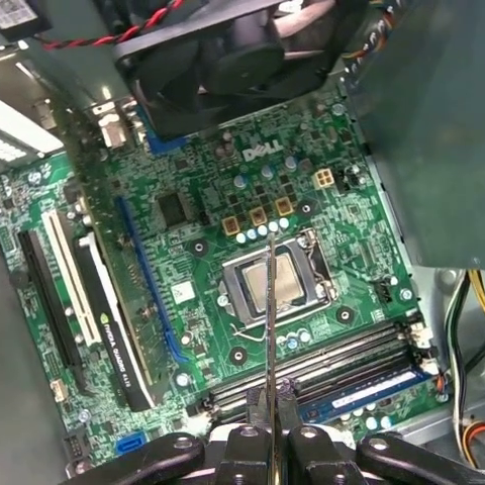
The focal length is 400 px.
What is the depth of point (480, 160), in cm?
17.4
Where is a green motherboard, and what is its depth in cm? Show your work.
Position in the image: (177, 222)
Opposite edges: (24, 312), (378, 197)
Apparent span = sqrt((378 - 24)**2 + (312 - 197)**2) = 372 px
True span ~ 24.5 cm
Depth = focal length * true span / apparent span = 400 * 24.5 / 372 = 26.3 cm
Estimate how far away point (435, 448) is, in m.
0.280
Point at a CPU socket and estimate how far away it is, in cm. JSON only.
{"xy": [304, 290], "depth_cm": 25.9}
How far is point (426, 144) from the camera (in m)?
0.210
